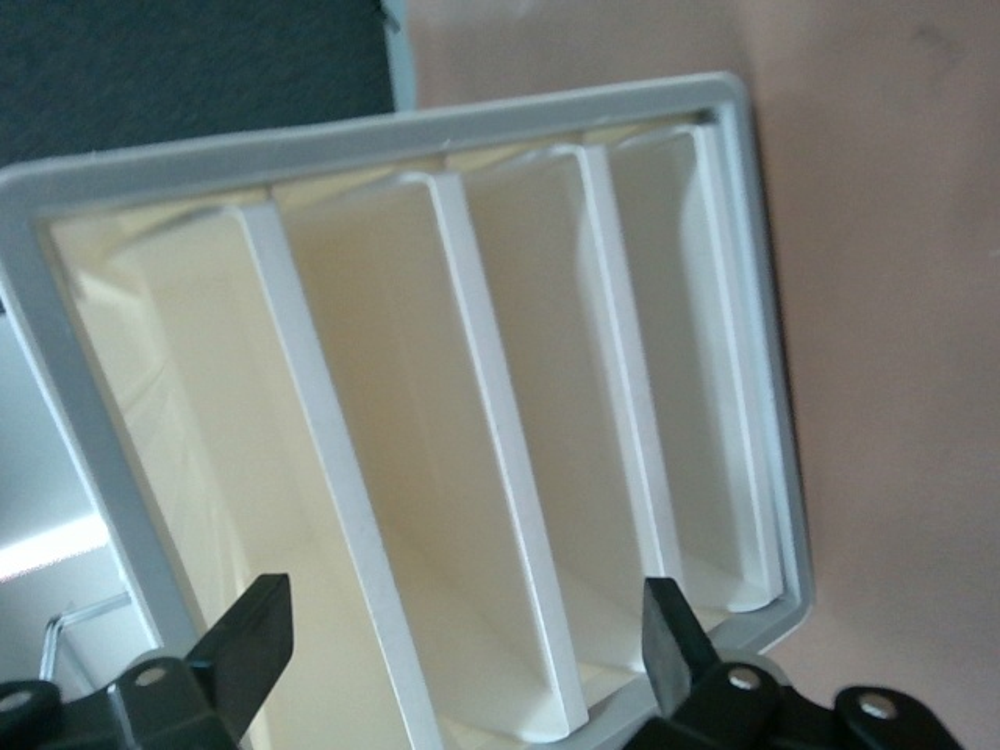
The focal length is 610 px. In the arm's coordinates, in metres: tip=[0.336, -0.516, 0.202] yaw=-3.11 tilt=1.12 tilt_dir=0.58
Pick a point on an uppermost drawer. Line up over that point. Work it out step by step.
Uppermost drawer: pixel (174, 407)
Where the gripper would land: (917, 390)
Gap right in the picture ≈ -0.124 m
Gap up in the picture ≈ 0.015 m, ignoring height (the point only appears below the landing spot because of the viewpoint)
Picture right, in the arm's axes = (cos(yaw), sin(yaw)) = (cos(-3.11), sin(-3.11)) = (-1.000, -0.032)
Picture up, in the arm's axes = (-sin(yaw), cos(yaw)) = (0.032, -1.000)
Move = gap right × picture right + gap up × picture up = -0.124 × (-1.000, -0.032) + 0.015 × (0.032, -1.000) = (0.124, -0.011) m
New position = tip + move = (0.336, -0.516) + (0.124, -0.011) = (0.460, -0.527) m
Distance to move = √(0.124² + (-0.011)²) = 0.124 m
Lined up before the move (within 0.02 m)? 0.124 ≥ 0.02, so no
